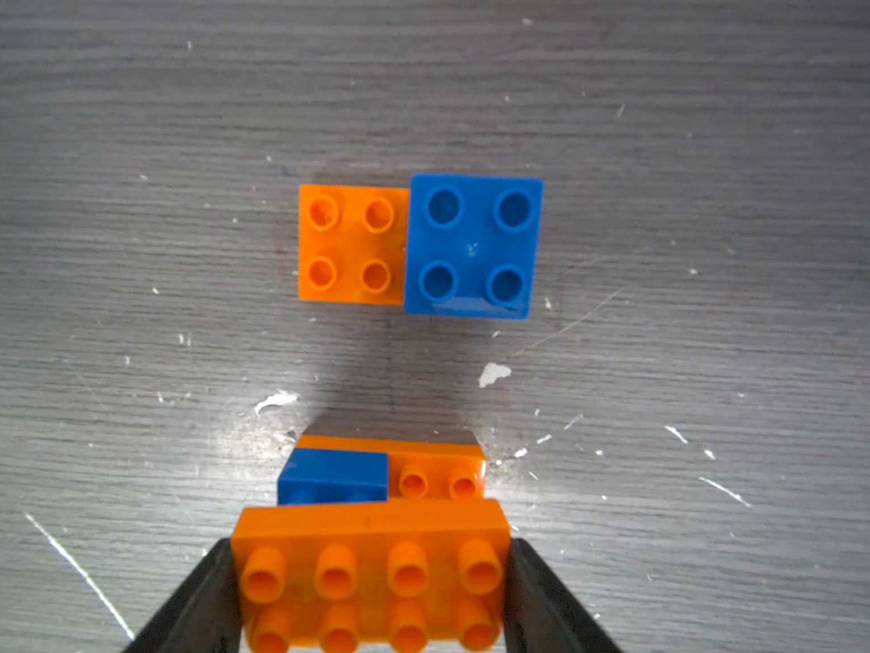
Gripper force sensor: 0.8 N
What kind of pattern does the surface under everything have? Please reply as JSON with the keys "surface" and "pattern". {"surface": "tabletop", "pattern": "wood grain"}
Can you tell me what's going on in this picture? A gripper is holding an orange toy brick above a scratched grey surface with more orange and blue toy bricks on it.
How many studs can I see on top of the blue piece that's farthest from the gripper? Four studs
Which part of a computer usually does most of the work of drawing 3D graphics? The graphics processor (GPU)
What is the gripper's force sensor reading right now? The gripper force sensor reads 0.8 N.
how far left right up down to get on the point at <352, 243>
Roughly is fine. 1 centimetre left, then 6 centimetres up
